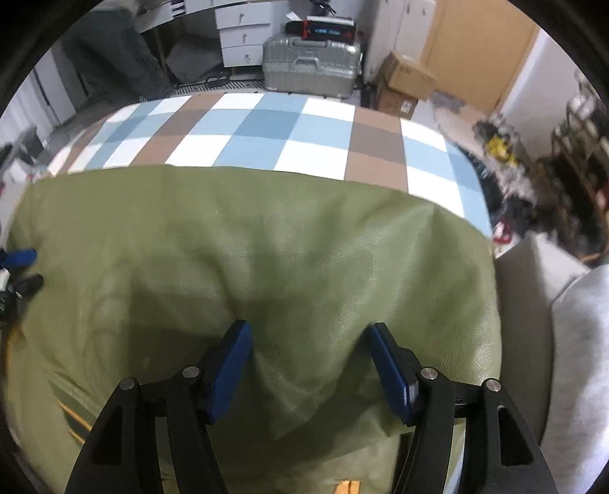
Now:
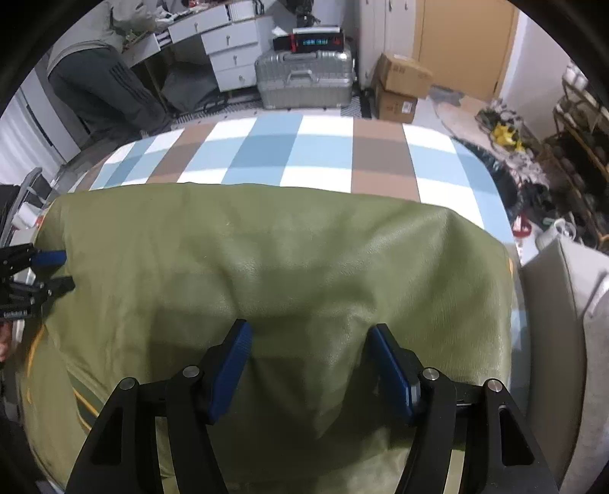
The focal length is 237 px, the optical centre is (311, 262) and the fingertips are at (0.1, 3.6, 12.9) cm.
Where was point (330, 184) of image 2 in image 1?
[324, 170]
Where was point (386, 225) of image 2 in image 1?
[376, 215]
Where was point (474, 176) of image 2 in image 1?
[461, 174]
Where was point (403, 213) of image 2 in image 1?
[393, 203]
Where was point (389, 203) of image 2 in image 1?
[380, 193]
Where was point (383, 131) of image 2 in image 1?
[381, 122]
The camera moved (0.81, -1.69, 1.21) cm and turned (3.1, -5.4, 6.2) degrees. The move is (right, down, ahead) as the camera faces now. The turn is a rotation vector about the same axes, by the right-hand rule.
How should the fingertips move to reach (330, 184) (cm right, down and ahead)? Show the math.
In image 1: (324, 170)
Lens distortion: too large to triangulate
Depth by eye ≈ 19.2 cm
Right of the camera ≈ 1.6 cm
Down from the camera ≈ -6.6 cm
Offset = (right, down, depth) − fingertips = (1.6, -6.6, 19.2) − (0.1, 3.6, 12.9) = (1.5, -10.2, 6.3) cm
Would the fingertips close on that exact spot? no
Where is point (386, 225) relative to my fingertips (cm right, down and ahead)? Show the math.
In image 1: (376, 215)
Lens distortion: too large to triangulate
Depth by eye ≈ 13.4 cm
Right of the camera ≈ 4.4 cm
Down from the camera ≈ -2.1 cm
Offset = (right, down, depth) − fingertips = (4.4, -2.1, 13.4) − (0.1, 3.6, 12.9) = (4.3, -5.7, 0.5) cm
Would the fingertips close on that exact spot? no
